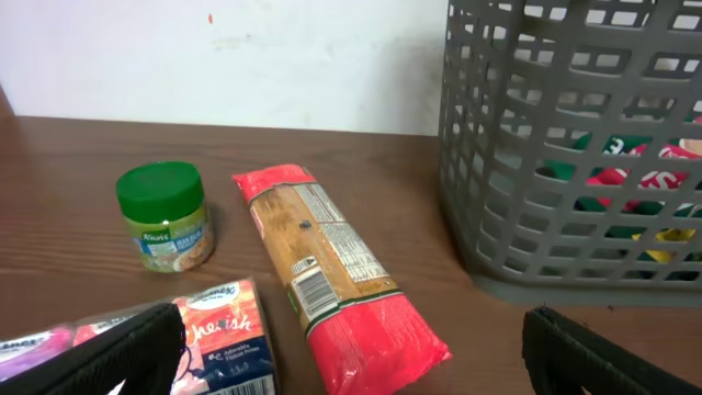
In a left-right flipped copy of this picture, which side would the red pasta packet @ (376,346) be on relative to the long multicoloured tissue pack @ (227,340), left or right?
left

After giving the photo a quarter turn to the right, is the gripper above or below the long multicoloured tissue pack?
below

